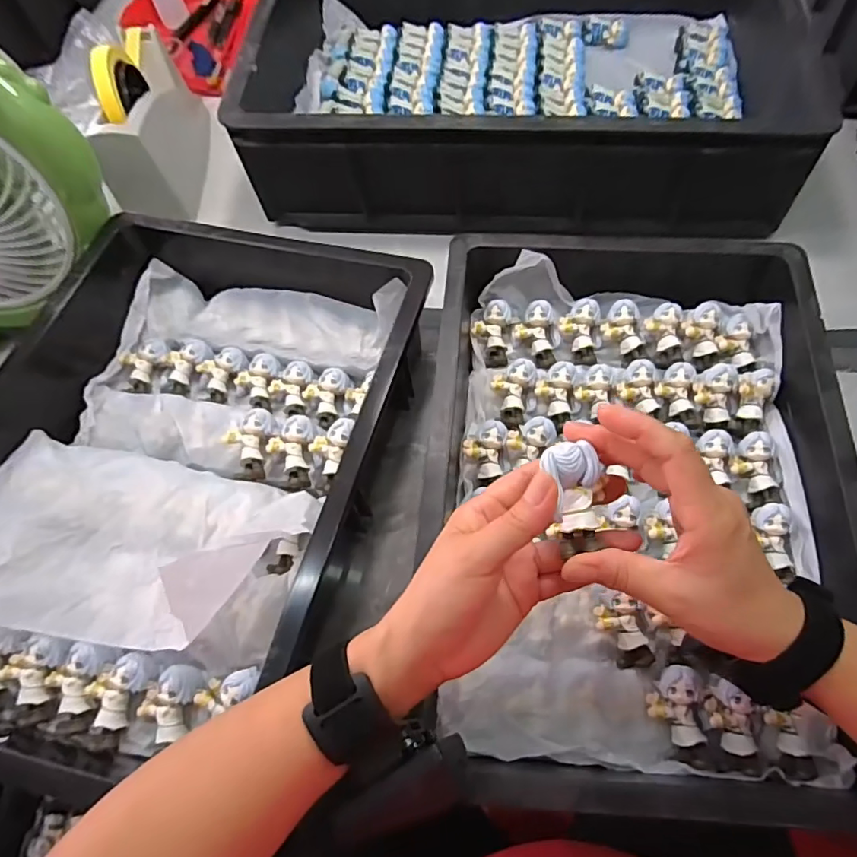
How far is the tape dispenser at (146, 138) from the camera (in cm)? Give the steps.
Endpoints: (151, 30), (148, 216)
Physical size: about 21.0 cm
Size in pixels = sqrt((151 - 148)^2 + (216 - 30)^2) = 186 px
Focal length: about 520 px
Distance from the camera = focal length * physical size / size in pixels = 520 * 21.0 / 186 = 58.7 cm
